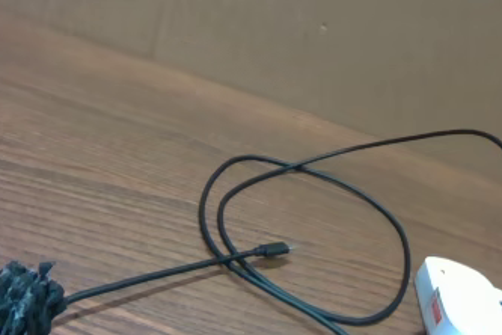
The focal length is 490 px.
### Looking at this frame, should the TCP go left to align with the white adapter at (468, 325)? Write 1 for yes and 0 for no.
0

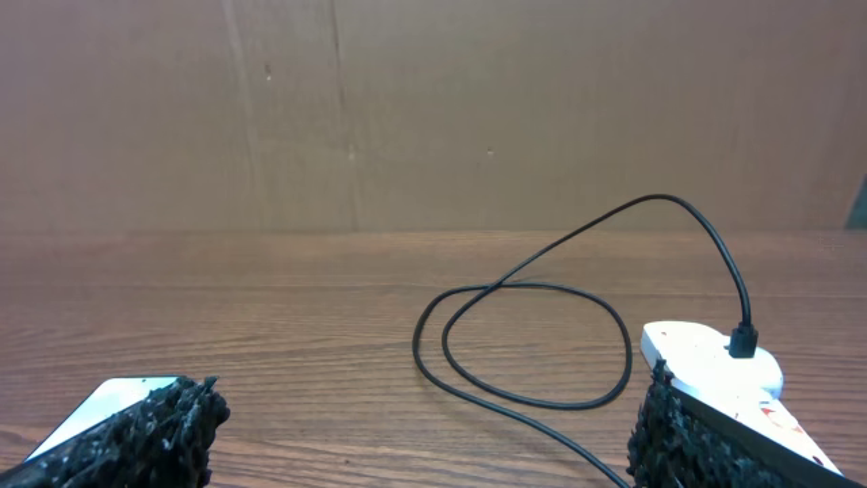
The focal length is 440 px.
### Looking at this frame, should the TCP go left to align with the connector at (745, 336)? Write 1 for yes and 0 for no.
0

